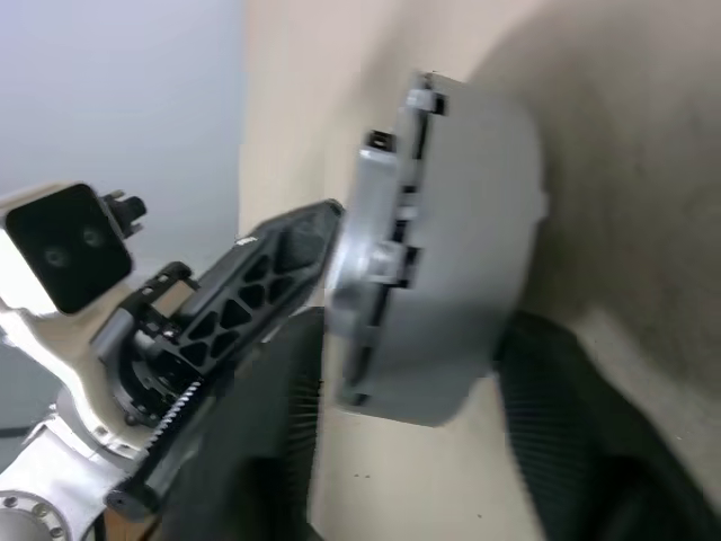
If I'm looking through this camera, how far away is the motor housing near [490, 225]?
Approximately 3.2 in.
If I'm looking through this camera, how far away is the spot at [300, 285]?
Approximately 5.4 in.
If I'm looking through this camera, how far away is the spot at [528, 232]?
Approximately 3.3 in.
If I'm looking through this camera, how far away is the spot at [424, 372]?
Approximately 3.5 in.
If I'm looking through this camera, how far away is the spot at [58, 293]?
Approximately 6.1 in.
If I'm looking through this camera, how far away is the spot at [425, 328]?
Approximately 3.3 in.
